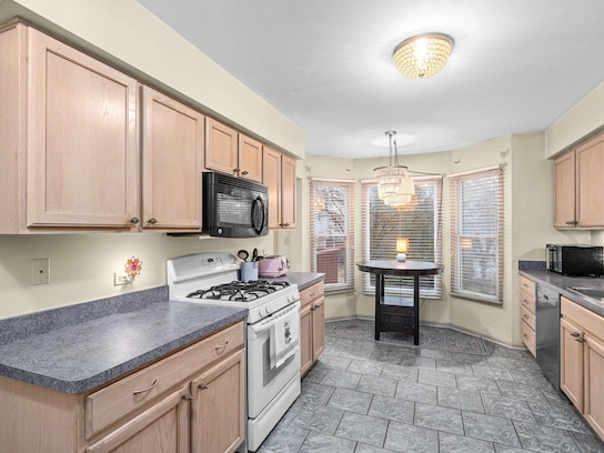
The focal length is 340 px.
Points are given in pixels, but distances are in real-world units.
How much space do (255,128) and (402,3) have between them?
4.74 feet

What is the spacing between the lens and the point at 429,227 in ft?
15.7

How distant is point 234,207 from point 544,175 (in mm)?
3467

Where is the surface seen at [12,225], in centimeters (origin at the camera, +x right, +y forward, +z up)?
(-109, 127, 0)

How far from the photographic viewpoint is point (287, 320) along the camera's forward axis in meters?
2.39

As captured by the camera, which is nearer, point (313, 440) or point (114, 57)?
point (114, 57)

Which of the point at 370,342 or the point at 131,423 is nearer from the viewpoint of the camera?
the point at 131,423

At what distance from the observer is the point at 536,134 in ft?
12.2

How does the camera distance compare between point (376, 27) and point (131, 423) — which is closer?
point (131, 423)

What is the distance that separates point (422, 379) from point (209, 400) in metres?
2.12

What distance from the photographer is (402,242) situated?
4473mm

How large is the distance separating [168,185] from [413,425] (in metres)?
2.27

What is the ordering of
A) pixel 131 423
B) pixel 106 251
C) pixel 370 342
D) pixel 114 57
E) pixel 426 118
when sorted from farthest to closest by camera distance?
pixel 370 342 > pixel 426 118 > pixel 106 251 > pixel 114 57 > pixel 131 423

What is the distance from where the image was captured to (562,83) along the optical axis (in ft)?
8.32

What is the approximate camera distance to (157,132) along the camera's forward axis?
1.82 meters

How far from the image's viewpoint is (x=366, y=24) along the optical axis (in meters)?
1.81

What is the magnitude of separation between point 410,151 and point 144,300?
12.7 ft

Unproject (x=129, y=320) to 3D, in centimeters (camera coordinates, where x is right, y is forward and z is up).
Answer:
(-90, 176, -49)

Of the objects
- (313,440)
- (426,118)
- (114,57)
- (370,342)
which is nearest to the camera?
(114,57)

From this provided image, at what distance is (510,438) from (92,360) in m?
2.49

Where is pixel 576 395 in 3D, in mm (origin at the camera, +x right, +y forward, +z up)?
(1917, 2335, -1181)

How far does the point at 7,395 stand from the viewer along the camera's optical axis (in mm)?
1237

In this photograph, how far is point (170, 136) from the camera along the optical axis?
6.28ft
